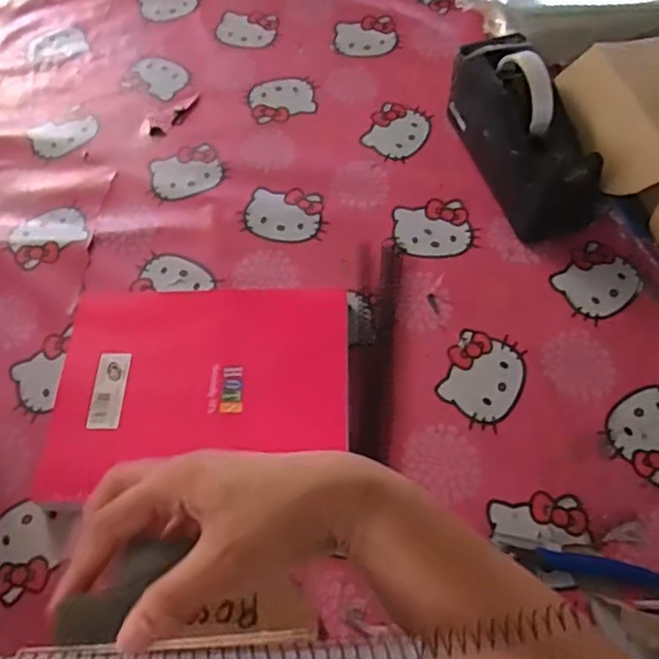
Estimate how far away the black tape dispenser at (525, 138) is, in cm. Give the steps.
Opposite edges: (468, 44), (577, 231)
True size ≈ 22.2 cm
Apparent size = √((577 − 468)² + (231 − 44)²) = 216 px
Focal length ≈ 660 px
Distance from the camera = focal length × true size ÷ apparent size = 660 × 22.2 ÷ 216 = 67.8 cm
